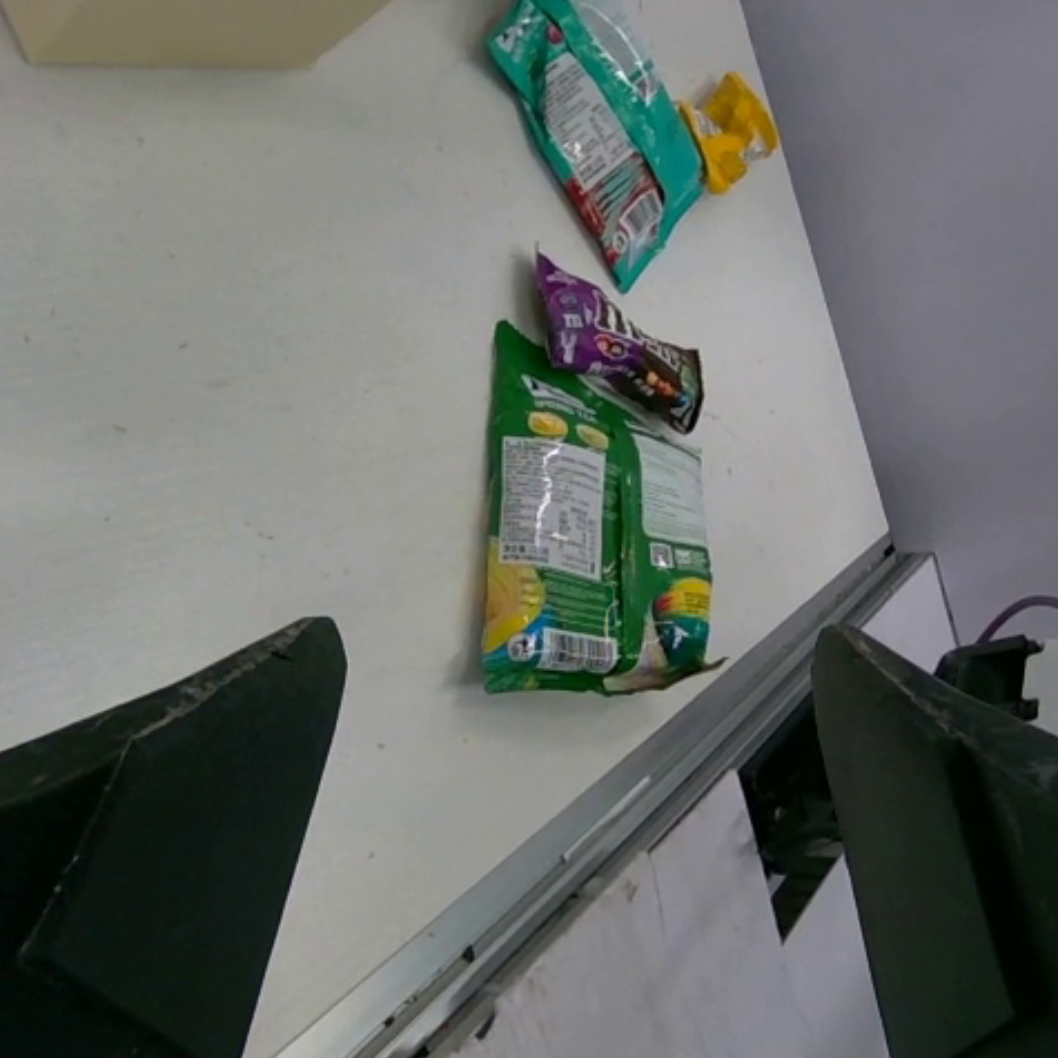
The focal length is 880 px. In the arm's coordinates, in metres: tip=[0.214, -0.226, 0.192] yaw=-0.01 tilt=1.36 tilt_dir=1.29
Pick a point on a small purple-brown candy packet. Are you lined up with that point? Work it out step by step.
Small purple-brown candy packet: at (593, 339)
Going straight down, the gripper lands at: (117, 723)
Offset right in the picture ≈ 0.170 m
Offset up in the picture ≈ 0.201 m
Picture right, in the arm's axes = (cos(yaw), sin(yaw)) = (cos(-0.01), sin(-0.01)) = (1.000, -0.010)
Picture up, in the arm's axes = (-sin(yaw), cos(yaw)) = (0.010, 1.000)
Move = offset right * picture right + offset up * picture up = 0.170 * (1.000, -0.010) + 0.201 * (0.010, 1.000) = (0.172, 0.199) m
Goal = tip + move = (0.214, -0.226) + (0.172, 0.199) = (0.386, -0.027) m
Length of the move = sqrt(0.172^2 + 0.199^2) = 0.263 m
Lined up (within 0.02 m)? 0.263 >= 0.02, so no
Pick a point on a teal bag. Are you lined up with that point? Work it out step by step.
Teal bag: at (613, 139)
Going straight down, the gripper lands at: (117, 723)
Offset right in the picture ≈ 0.176 m
Offset up in the picture ≈ 0.326 m
Picture right, in the arm's axes = (cos(yaw), sin(yaw)) = (cos(-0.01), sin(-0.01)) = (1.000, -0.010)
Picture up, in the arm's axes = (-sin(yaw), cos(yaw)) = (0.010, 1.000)
Move = offset right * picture right + offset up * picture up = 0.176 * (1.000, -0.010) + 0.326 * (0.010, 1.000) = (0.179, 0.324) m
Goal = tip + move = (0.214, -0.226) + (0.179, 0.324) = (0.393, 0.098) m
Length of the move = sqrt(0.179^2 + 0.324^2) = 0.370 m
Lined up (within 0.02 m)? 0.370 >= 0.02, so no
